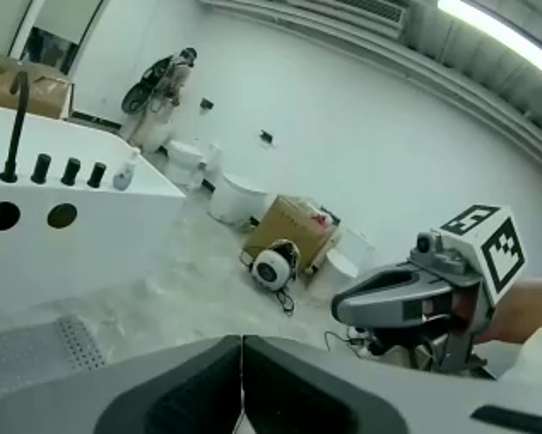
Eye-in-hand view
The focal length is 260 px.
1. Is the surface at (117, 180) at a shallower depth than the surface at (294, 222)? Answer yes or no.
Yes
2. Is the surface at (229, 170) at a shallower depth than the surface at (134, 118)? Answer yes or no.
No
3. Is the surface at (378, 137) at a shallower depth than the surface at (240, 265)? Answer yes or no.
No
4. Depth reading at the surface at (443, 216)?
It's roughly 2.6 metres from the lens.
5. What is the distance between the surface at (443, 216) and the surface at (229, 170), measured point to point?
Around 2.7 metres, point to point.
